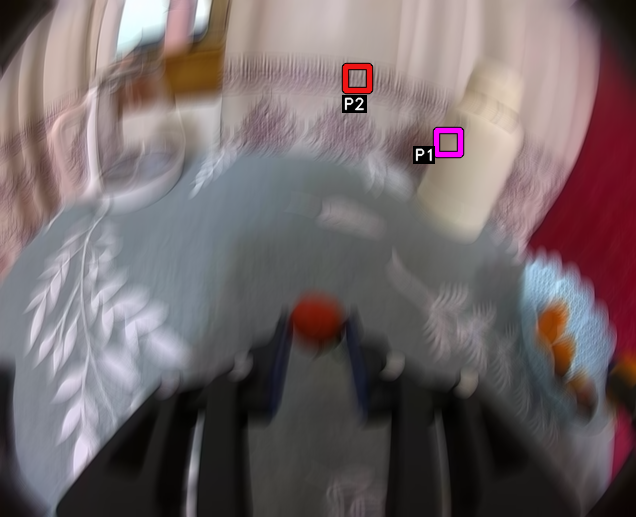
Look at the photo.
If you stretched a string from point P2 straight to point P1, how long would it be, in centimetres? 23.2
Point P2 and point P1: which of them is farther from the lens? point P2
